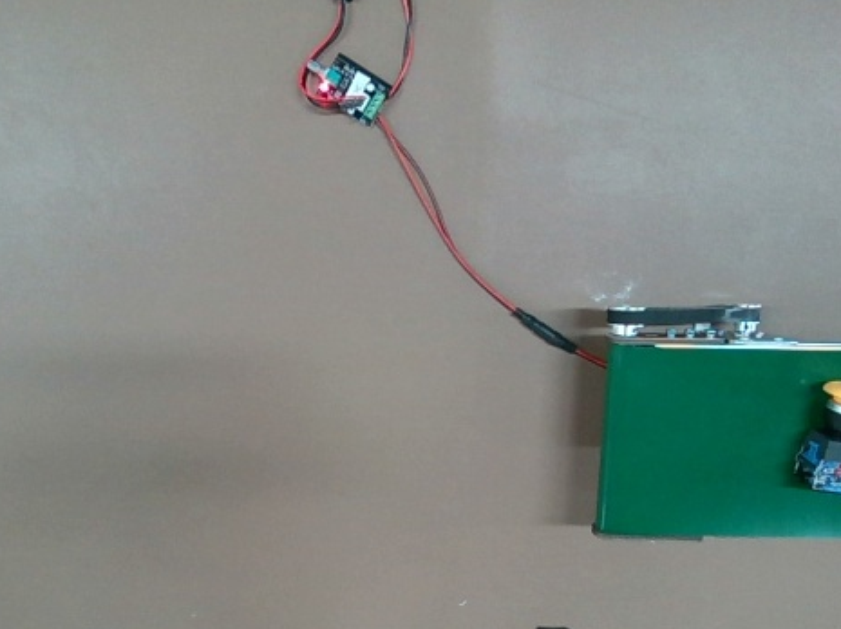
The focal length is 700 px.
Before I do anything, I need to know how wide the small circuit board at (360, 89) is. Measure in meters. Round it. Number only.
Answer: 0.03
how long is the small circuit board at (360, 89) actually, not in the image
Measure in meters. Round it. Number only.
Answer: 0.05
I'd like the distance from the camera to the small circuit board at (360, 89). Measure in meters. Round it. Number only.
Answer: 0.53
